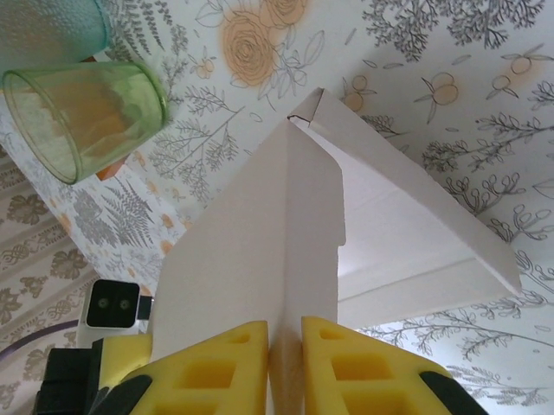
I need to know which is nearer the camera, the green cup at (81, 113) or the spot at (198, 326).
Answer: The spot at (198, 326) is nearer the lens.
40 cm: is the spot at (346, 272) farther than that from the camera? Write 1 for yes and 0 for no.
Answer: 0
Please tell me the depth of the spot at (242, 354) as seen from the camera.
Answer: Depth: 7.0 cm.
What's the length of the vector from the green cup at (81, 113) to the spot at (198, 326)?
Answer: Best guess: 16.6 cm.
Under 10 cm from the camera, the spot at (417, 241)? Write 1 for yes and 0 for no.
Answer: 0
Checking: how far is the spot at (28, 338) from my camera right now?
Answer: 65.0 cm, roughly.
